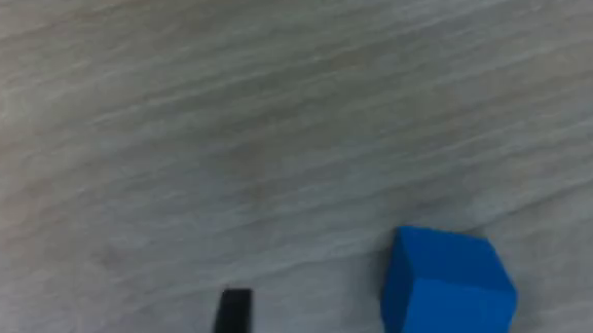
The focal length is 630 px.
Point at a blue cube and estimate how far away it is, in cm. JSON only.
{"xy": [447, 286], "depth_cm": 14.4}
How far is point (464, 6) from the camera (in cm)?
15.5
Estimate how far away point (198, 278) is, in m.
0.176
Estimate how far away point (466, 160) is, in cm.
16.6
